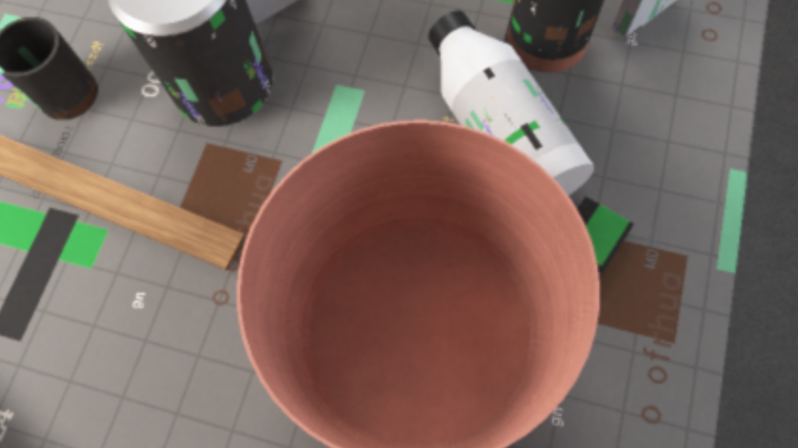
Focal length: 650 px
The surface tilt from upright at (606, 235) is 90 deg.
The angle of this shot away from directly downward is 22 deg.
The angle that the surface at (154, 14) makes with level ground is 1 deg.
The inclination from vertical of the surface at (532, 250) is 9 deg.
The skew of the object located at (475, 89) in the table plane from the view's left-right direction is 63 deg.
